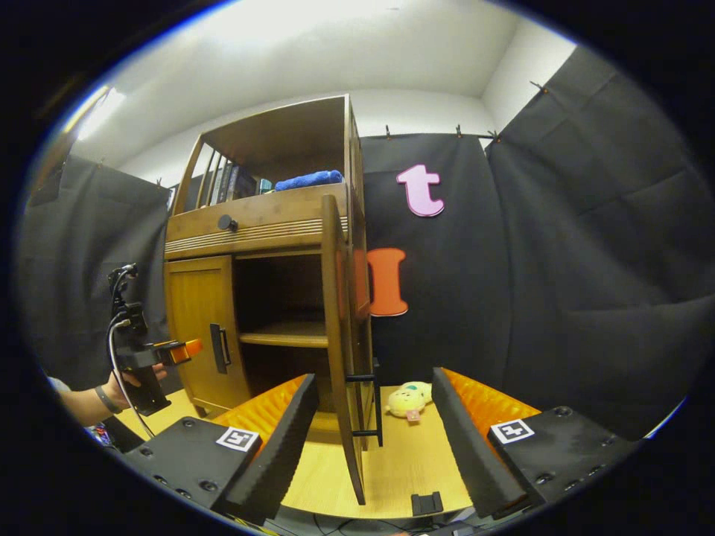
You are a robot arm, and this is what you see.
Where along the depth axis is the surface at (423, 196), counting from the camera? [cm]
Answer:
The depth is 118.2 cm.
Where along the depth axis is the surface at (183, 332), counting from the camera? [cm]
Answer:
The depth is 57.2 cm.
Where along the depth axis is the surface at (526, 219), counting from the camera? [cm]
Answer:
The depth is 94.5 cm.
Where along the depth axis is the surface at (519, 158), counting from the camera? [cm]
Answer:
The depth is 93.0 cm.
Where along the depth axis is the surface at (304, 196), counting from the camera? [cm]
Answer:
The depth is 56.6 cm.
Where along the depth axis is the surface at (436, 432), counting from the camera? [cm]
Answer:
The depth is 58.2 cm.
